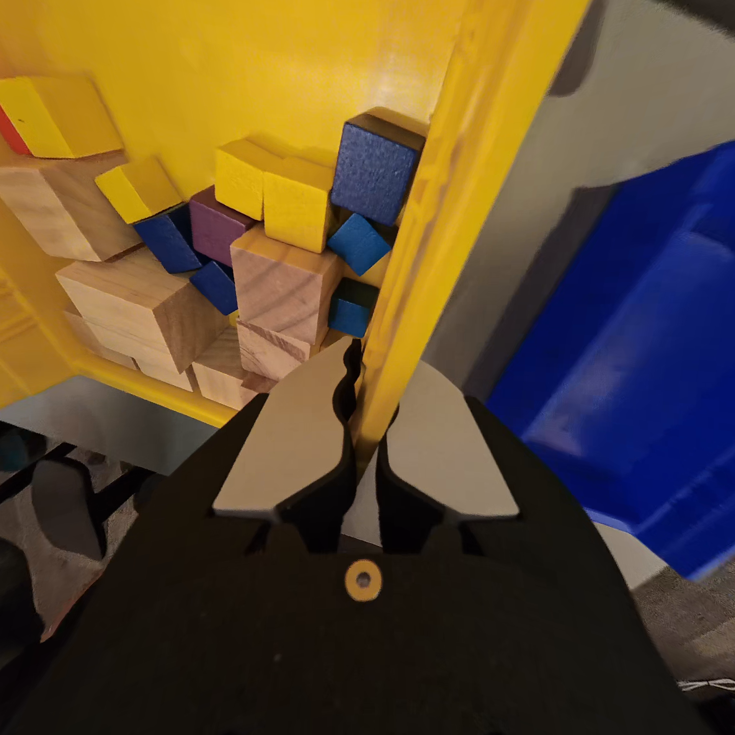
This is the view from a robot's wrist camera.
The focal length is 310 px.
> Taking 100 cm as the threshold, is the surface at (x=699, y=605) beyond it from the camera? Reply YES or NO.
YES.
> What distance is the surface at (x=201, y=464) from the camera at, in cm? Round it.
Around 7 cm.
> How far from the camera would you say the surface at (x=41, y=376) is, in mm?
Around 180 mm.
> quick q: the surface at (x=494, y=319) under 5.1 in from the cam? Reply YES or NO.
NO.
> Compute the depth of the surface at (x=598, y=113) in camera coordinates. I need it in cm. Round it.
Around 22 cm.
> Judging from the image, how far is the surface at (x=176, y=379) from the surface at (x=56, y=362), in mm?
Around 75 mm.
